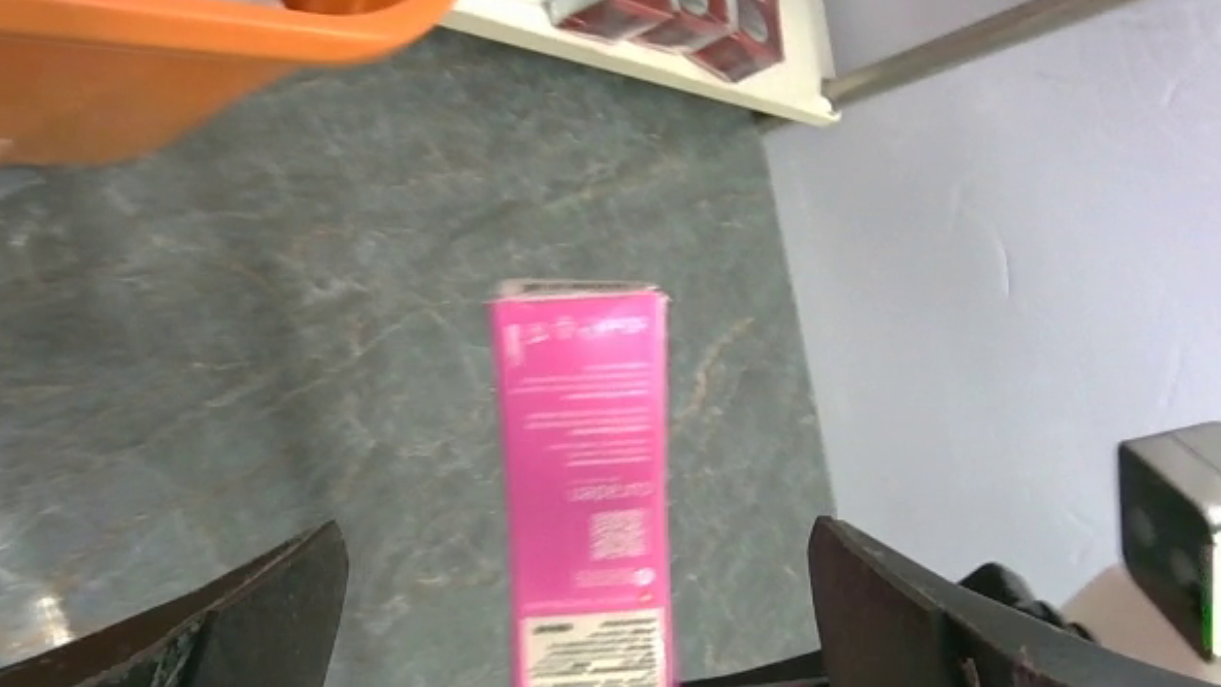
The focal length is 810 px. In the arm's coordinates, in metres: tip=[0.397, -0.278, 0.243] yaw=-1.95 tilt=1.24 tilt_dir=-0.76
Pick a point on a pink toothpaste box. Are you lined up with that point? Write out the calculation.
Pink toothpaste box: at (580, 347)
Going straight down, the gripper lands at: (134, 573)
Gap right in the image: about 0.015 m
Gap up in the image: about 0.045 m
Image right, in the arm's axes = (cos(yaw), sin(yaw)) = (cos(-1.95), sin(-1.95)) = (-0.370, -0.929)
Image up, in the arm's axes = (-sin(yaw), cos(yaw)) = (0.929, -0.370)
Move = gap right * image right + gap up * image up = 0.015 * (-0.370, -0.929) + 0.045 * (0.929, -0.370) = (0.036, -0.031) m
New position = tip + move = (0.397, -0.278) + (0.036, -0.031) = (0.433, -0.309) m
Distance to move = sqrt(0.036^2 + (-0.031)^2) = 0.048 m
Lined up (within 0.02 m)? 0.048 >= 0.02, so no
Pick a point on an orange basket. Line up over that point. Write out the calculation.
Orange basket: at (40, 69)
Going straight down, the gripper lands at: (134, 573)
Gap right in the image: about -0.073 m
Gap up in the image: about 0.111 m
Image right, in the arm's axes = (cos(yaw), sin(yaw)) = (cos(-1.95), sin(-1.95)) = (-0.370, -0.929)
Image up, in the arm's axes = (-sin(yaw), cos(yaw)) = (0.929, -0.370)
Move = gap right * image right + gap up * image up = -0.073 * (-0.370, -0.929) + 0.111 * (0.929, -0.370) = (0.130, 0.027) m
New position = tip + move = (0.397, -0.278) + (0.130, 0.027) = (0.527, -0.251) m
Distance to move = sqrt(0.130^2 + 0.027^2) = 0.133 m
Lined up already (within 0.02 m)? 0.133 >= 0.02, so no
